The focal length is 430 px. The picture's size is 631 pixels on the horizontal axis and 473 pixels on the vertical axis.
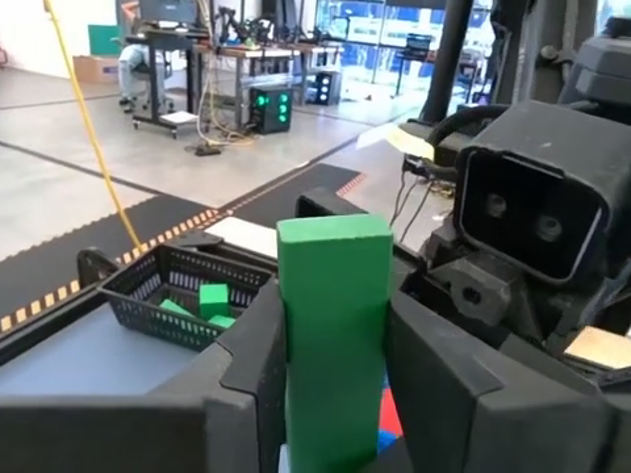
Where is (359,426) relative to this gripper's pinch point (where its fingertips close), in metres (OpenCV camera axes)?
(0.007, 0.029, 0.001)

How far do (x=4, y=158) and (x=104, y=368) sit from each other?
3.671 meters

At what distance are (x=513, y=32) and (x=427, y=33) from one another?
556.8cm

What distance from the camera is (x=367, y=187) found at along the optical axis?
11.495 ft

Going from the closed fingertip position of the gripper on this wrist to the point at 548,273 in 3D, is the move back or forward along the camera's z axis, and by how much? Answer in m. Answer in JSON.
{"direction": "forward", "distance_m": 0.033}

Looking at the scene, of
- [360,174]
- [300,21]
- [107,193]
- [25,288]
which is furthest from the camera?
[300,21]

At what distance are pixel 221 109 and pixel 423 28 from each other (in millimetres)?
2672

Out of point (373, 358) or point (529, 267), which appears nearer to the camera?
point (373, 358)

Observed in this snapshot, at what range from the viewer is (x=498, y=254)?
15.4 centimetres

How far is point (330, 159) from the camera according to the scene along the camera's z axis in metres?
4.111

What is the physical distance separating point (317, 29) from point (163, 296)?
545.7cm

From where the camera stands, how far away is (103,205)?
2662mm

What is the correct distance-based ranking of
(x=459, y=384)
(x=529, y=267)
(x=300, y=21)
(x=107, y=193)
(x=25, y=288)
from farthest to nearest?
(x=300, y=21), (x=107, y=193), (x=25, y=288), (x=529, y=267), (x=459, y=384)

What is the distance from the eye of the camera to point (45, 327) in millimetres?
411

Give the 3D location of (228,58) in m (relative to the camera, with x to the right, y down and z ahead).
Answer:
(-0.982, -1.995, 4.727)

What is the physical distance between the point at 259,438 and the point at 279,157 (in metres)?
4.051

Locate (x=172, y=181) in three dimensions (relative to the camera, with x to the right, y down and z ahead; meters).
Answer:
(-1.086, -0.415, 3.188)

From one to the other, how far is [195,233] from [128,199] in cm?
247.3

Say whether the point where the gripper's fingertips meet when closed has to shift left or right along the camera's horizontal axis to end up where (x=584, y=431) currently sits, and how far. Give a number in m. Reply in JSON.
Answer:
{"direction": "right", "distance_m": 0.020}

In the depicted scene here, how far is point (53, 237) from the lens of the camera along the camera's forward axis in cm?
222.5

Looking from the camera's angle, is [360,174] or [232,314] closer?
[232,314]

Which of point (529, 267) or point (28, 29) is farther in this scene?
point (28, 29)

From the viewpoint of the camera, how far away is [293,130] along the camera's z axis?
5017mm

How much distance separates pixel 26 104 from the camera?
4.780 metres

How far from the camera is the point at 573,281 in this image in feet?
0.464

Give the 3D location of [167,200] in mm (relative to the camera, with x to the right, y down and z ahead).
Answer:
(-1014, -248, 2871)

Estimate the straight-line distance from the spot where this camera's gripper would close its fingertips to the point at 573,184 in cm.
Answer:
8.1
